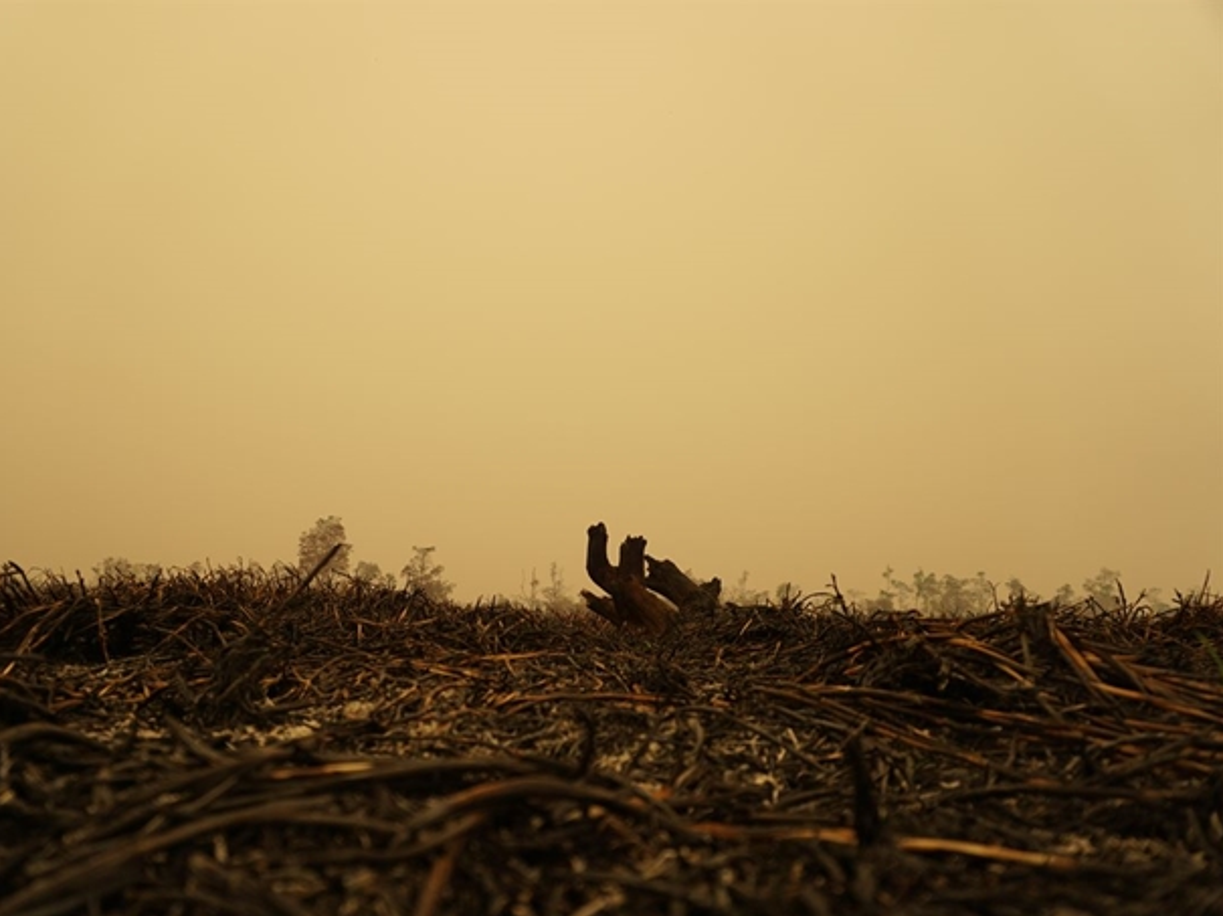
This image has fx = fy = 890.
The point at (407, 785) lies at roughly 5.9 ft from the camera.
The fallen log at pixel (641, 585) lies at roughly 15.1 ft from the camera.
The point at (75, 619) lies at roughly 9.6 ft from the camera.
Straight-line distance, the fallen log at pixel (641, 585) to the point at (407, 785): 9.6 ft.
